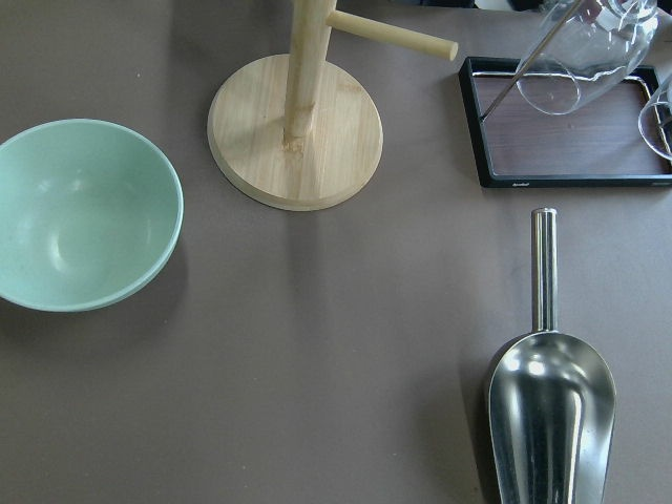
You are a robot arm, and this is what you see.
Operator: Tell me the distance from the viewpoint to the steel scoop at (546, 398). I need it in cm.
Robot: 35 cm
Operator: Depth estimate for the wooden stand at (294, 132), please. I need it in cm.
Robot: 40 cm
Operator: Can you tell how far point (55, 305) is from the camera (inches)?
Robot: 12 in
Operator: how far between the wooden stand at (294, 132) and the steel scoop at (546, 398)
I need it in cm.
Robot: 28 cm
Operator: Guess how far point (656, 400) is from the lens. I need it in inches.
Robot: 15 in
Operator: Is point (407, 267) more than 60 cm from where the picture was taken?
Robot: no
